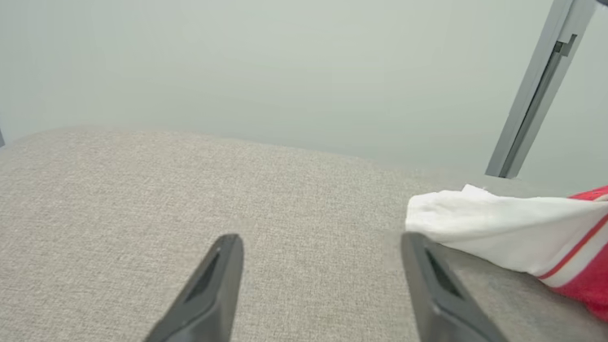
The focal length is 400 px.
Question: What's the depth to the point at [264, 155] in centimeters?
Answer: Its depth is about 43.7 centimeters.

Question: What's the depth to the point at [68, 298] in centimeters?
Answer: Its depth is about 22.6 centimeters.

Question: What's the depth to the point at [361, 291] in centimeters?
Answer: Its depth is about 24.6 centimeters.

Question: What's the depth to the point at [8, 290] in centimeters?
Answer: Its depth is about 23.0 centimeters.

Question: What's the depth to the point at [171, 252] in centimeters?
Answer: Its depth is about 26.7 centimeters.

Question: What's the depth to the point at [447, 142] in centimeters?
Answer: Its depth is about 73.2 centimeters.

Question: i need the depth for the point at [190, 230]
Answer in centimeters.
Answer: The depth is 28.8 centimeters.

Question: how far is the point at [447, 142] from the point at [190, 230] in real life
Answer in centimeters.
Answer: I'd say 57.0 centimeters.

